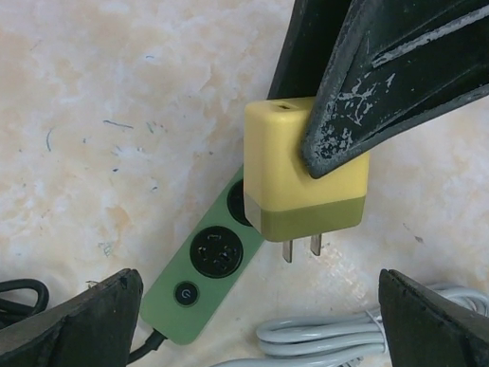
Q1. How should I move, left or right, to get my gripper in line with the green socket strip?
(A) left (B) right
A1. (A)

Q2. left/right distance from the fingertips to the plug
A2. Right by 1.2cm

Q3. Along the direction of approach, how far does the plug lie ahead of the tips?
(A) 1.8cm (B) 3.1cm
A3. (A)

